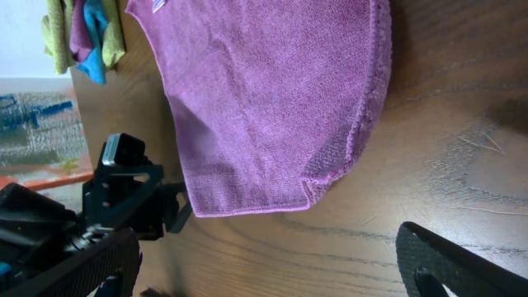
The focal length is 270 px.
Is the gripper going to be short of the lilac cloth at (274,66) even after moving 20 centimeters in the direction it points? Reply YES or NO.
NO.

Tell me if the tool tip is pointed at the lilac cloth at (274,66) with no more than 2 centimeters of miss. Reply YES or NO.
NO.

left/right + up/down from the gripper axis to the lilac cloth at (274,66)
0.9 centimeters to the right, 4.2 centimeters up.

